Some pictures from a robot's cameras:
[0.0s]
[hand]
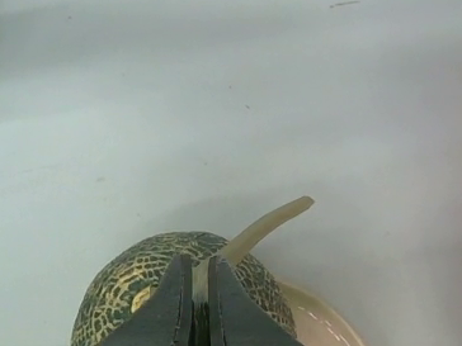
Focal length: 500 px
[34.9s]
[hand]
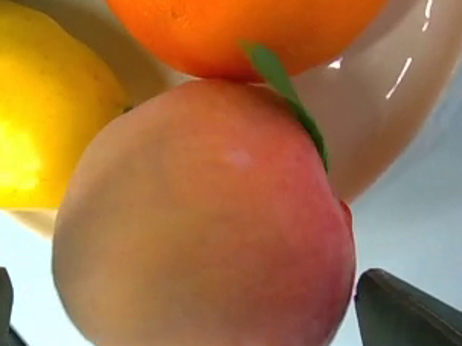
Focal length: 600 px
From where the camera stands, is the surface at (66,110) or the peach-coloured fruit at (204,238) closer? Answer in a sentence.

Out of the surface at (66,110) and the peach-coloured fruit at (204,238), closest to the camera is the peach-coloured fruit at (204,238).

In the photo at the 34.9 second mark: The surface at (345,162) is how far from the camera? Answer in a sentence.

Seen from the camera, the surface at (345,162) lies at a depth of 0.174 m.

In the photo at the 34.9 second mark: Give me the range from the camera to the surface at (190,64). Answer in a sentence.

Along the camera's viewing axis, the surface at (190,64) is 0.136 m out.

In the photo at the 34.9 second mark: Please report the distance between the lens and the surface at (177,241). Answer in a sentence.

Along the camera's viewing axis, the surface at (177,241) is 0.114 m out.

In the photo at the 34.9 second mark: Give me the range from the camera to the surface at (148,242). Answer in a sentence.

The camera sees the surface at (148,242) at a depth of 0.115 m.

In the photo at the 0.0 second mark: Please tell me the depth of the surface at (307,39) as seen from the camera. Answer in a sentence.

Seen from the camera, the surface at (307,39) lies at a depth of 0.406 m.

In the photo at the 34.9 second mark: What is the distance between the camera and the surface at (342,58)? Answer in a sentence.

Seen from the camera, the surface at (342,58) lies at a depth of 0.170 m.

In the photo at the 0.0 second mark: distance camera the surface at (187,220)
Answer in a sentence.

From where the picture was taken, the surface at (187,220) is about 0.353 m away.

